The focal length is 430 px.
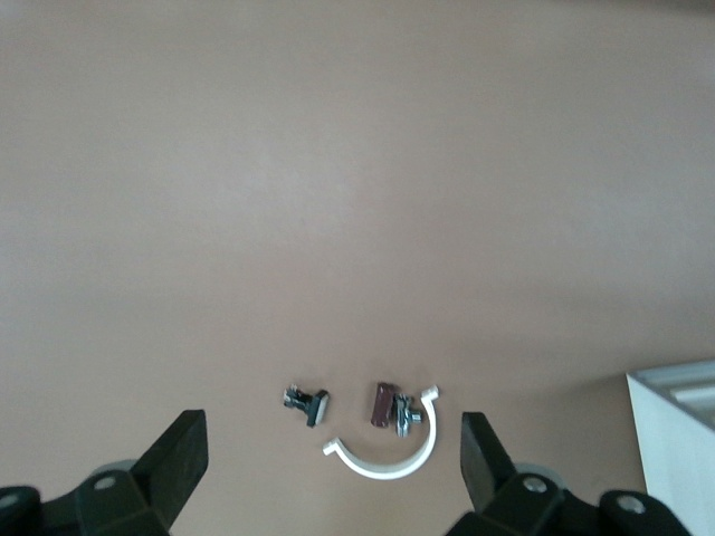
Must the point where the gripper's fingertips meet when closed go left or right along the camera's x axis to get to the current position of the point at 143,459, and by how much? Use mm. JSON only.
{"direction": "left", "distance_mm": 49}

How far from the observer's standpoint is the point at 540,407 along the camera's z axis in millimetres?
634

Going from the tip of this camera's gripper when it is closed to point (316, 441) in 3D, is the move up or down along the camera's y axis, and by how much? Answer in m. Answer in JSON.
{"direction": "down", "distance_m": 0.204}

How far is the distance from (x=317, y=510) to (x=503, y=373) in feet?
1.21

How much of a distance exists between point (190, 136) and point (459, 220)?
1.403 feet

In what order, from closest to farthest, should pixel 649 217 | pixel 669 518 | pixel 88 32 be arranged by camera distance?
1. pixel 669 518
2. pixel 649 217
3. pixel 88 32

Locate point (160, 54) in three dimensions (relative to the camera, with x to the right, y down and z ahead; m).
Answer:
(-0.307, -0.334, 0.656)

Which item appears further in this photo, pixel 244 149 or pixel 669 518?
pixel 244 149

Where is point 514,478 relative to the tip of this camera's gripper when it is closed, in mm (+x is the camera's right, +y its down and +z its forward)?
(49, -10, -55)

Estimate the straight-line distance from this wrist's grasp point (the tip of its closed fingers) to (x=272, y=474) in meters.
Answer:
0.61

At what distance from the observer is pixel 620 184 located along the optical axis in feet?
1.95

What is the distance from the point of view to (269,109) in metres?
0.64

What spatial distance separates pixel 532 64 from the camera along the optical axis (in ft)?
1.95

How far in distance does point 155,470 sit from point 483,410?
600 mm

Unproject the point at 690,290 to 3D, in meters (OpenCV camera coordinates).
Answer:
(0.459, 0.025, 0.596)

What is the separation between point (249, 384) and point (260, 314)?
0.12 meters

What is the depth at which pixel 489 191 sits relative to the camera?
617mm

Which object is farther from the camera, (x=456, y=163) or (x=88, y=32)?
(x=88, y=32)

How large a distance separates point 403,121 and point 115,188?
46.4cm

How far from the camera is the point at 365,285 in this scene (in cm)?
65.1

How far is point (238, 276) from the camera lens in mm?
674

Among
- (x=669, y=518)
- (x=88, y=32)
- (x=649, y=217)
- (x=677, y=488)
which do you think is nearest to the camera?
(x=669, y=518)

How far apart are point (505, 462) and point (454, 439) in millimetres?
582

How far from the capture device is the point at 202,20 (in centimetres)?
64.4

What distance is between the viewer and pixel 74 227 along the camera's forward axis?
699 millimetres

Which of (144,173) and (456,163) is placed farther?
(144,173)

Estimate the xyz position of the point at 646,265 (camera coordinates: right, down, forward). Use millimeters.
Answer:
(399, -11, 600)
